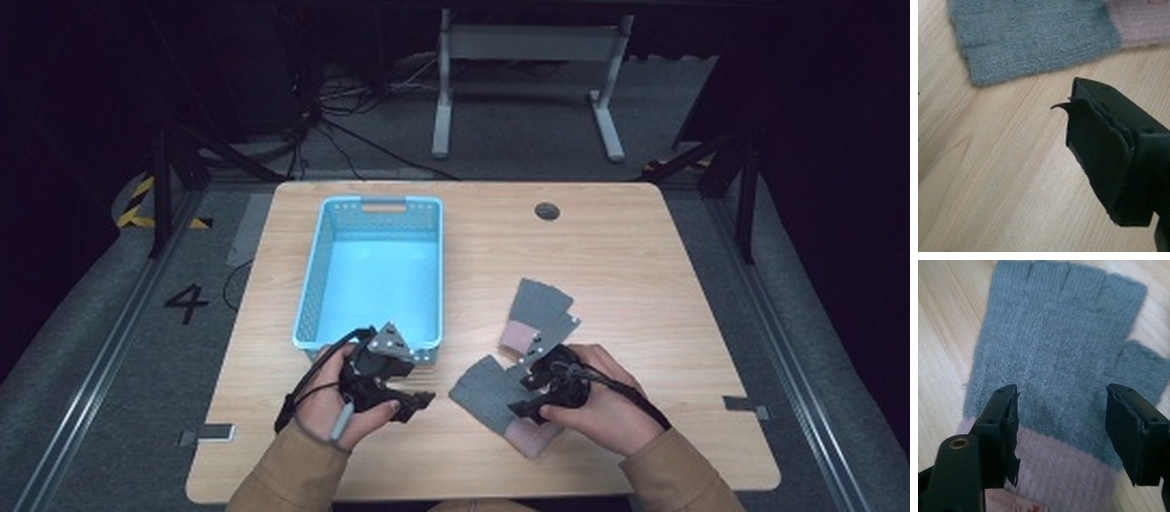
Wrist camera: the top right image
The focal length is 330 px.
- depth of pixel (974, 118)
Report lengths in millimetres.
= 184
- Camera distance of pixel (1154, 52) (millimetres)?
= 241
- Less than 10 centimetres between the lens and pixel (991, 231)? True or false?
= False
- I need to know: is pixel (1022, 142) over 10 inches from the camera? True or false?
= False
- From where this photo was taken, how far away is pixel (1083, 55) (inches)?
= 8.5
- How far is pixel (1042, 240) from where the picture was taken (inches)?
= 7.0
